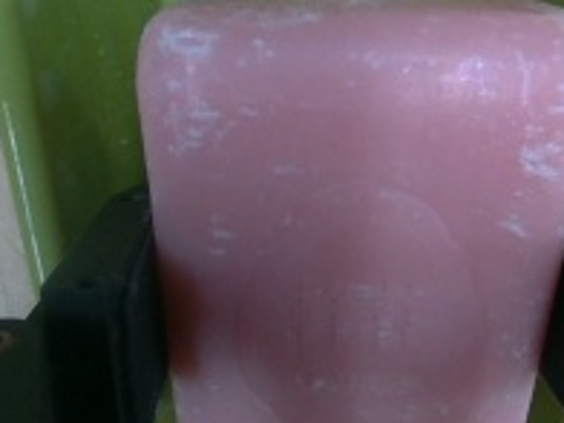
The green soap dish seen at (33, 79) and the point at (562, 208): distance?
73 mm.
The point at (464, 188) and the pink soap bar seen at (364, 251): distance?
12 mm.
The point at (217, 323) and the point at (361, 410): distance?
20 mm.
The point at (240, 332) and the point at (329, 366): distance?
11 mm.
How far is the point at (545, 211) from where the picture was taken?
62 mm.
